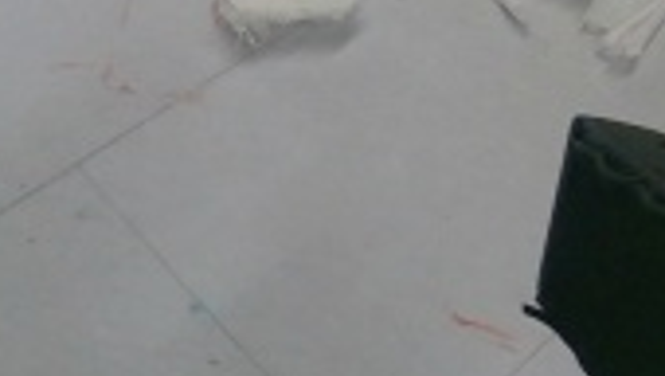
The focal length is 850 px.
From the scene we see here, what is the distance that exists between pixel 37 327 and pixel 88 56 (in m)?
0.070

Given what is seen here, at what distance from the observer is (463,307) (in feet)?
0.582

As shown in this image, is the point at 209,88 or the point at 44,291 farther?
the point at 209,88

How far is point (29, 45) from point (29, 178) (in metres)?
0.038

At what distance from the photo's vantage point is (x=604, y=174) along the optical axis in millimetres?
100

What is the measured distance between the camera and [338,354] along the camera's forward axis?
0.167 m

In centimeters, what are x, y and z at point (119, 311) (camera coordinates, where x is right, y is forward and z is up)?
(-4.2, 16.4, -2.4)

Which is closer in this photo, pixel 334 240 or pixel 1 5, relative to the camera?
pixel 334 240

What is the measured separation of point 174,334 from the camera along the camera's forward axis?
0.163 metres

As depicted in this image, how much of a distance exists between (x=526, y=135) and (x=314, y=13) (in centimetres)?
5.8

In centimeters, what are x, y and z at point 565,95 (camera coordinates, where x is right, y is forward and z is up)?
(5.3, 21.4, 2.1)

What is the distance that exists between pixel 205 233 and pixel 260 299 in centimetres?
1.9

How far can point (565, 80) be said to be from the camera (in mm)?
216

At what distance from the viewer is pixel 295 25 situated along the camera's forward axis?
0.699 feet

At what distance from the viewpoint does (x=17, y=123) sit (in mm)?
184

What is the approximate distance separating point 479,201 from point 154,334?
0.077m

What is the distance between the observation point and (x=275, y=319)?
0.554ft

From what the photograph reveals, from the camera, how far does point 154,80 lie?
197 mm

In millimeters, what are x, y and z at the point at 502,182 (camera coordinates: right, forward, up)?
(36, 196, 1)

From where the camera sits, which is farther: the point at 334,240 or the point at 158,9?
the point at 158,9

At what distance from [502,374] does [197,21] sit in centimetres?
10.8
